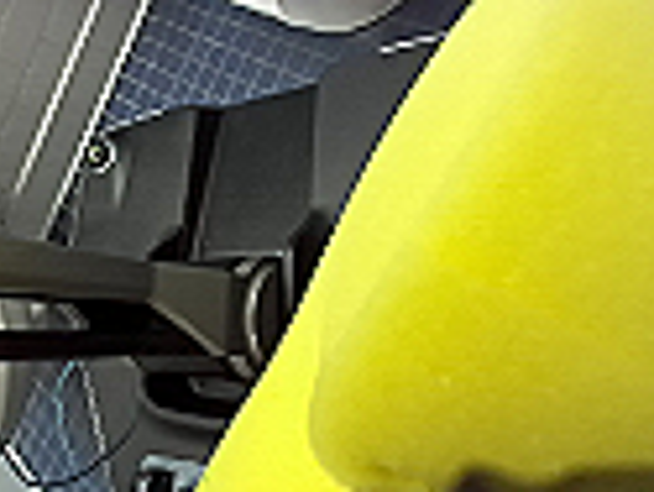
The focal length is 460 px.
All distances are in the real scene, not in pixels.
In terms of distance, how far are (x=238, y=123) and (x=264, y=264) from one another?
0.30 meters

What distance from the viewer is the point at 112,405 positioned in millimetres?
586

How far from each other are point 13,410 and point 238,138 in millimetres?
480

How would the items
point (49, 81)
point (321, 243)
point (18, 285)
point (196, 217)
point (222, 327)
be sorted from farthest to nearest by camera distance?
point (49, 81), point (196, 217), point (321, 243), point (222, 327), point (18, 285)

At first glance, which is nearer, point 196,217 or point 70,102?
point 196,217

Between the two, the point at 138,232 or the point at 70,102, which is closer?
the point at 138,232

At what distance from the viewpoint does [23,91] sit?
1035 millimetres

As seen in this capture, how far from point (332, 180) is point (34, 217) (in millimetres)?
1022

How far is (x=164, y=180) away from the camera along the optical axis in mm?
642

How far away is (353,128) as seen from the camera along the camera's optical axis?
1.697ft

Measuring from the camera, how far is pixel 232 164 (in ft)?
2.10

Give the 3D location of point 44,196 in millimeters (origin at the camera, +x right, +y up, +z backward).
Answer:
(-731, 128, -1188)

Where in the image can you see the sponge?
(536, 238)

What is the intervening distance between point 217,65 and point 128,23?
31.5 cm

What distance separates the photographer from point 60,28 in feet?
3.39

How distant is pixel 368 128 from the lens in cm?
50.7

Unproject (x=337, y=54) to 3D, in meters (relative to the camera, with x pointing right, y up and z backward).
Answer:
(0.021, 0.369, -0.886)

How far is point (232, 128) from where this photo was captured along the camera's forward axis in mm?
665
